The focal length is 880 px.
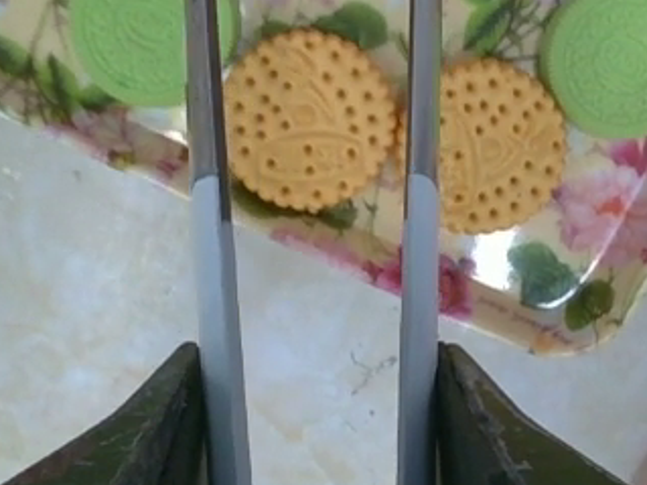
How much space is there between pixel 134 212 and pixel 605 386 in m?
0.15

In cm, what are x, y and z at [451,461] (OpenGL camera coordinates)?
(1.6, -2.8, -11.1)

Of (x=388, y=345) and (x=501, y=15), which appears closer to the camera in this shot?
(x=501, y=15)

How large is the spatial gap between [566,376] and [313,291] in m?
0.08

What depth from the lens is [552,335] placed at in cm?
25.3

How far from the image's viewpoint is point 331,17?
240 millimetres

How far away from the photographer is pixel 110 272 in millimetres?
259

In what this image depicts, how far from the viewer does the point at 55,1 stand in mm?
238

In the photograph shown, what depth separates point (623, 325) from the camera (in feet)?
0.81

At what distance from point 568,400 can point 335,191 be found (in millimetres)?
102

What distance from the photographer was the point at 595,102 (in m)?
0.24

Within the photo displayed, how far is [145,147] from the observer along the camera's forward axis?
0.794ft

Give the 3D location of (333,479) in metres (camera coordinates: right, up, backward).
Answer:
(0.003, -0.074, -0.275)

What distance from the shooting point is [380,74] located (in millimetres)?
235

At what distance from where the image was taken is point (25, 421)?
0.27m

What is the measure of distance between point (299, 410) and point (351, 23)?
0.12 metres

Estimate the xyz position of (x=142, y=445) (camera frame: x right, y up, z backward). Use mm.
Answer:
(-20, -22, -97)

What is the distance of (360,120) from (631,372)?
0.389 feet
